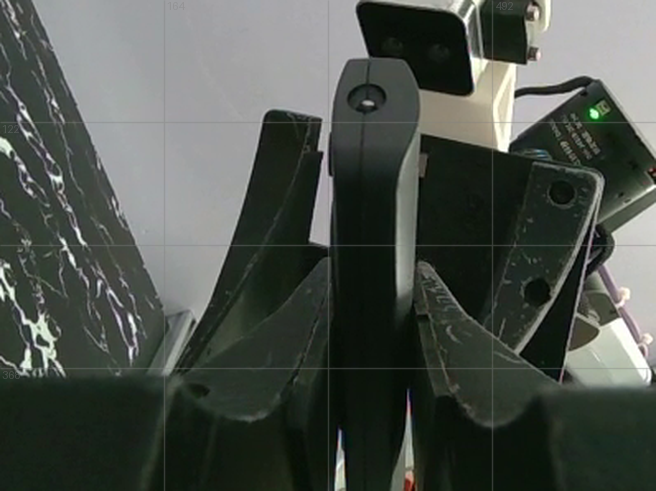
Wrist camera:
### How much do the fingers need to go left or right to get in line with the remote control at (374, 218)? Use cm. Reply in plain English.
Something like 0.1 centimeters right.

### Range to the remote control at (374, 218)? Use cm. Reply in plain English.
Close to 9.5 centimeters.

